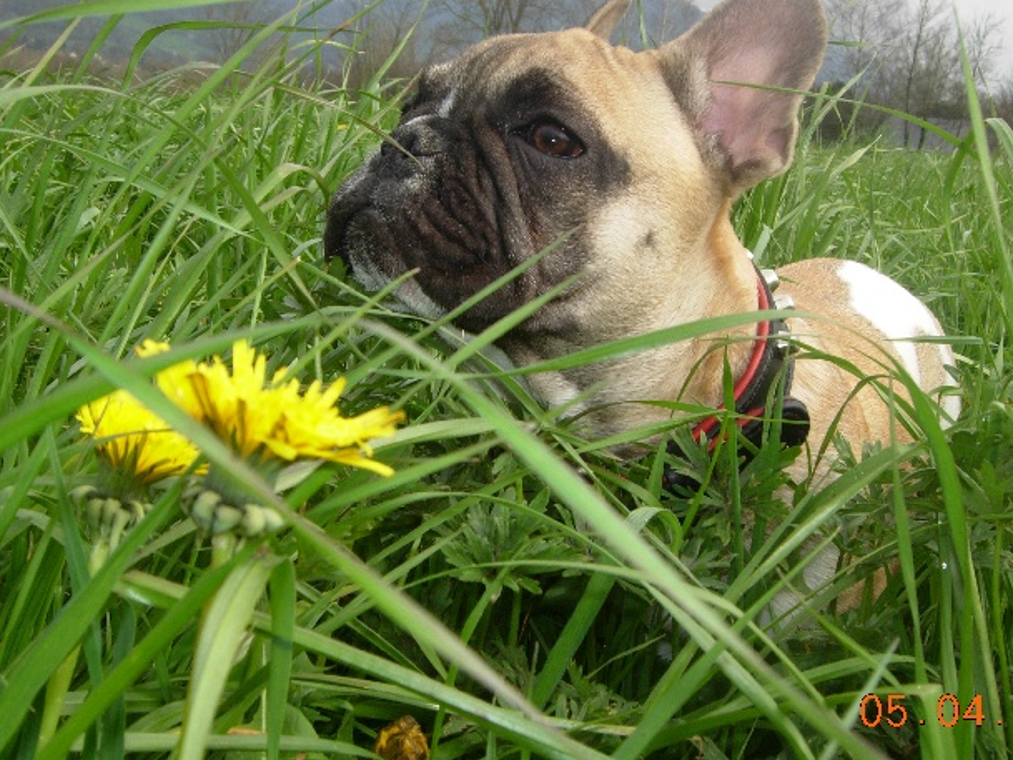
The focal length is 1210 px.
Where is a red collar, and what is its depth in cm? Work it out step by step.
Pixel: (759, 386)
Opposite edges: (681, 483), (779, 280)
Span in the image = √((779 − 681)² + (483 − 280)²) = 225 px
Actual span ≈ 10.2 cm
Distance = focal length × actual span / span in the image = 1210 × 10.2 / 225 = 54.9 cm
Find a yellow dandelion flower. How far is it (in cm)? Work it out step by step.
Pixel: (138, 431)
Opposite edges: (138, 350), (155, 481)
Span in the image = √((155 − 138)² + (481 − 350)²) = 132 px
Actual span ≈ 3.2 cm
Distance = focal length × actual span / span in the image = 1210 × 3.2 / 132 = 29.3 cm
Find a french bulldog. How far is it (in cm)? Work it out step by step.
Pixel: (629, 220)
Opposite edges: (395, 130), (948, 350)
Span in the image = √((948 − 395)² + (350 − 130)²) = 595 px
Actual span ≈ 31.0 cm
Distance = focal length × actual span / span in the image = 1210 × 31.0 / 595 = 63.0 cm
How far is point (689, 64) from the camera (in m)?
0.692
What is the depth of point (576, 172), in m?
0.621
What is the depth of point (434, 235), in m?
0.592
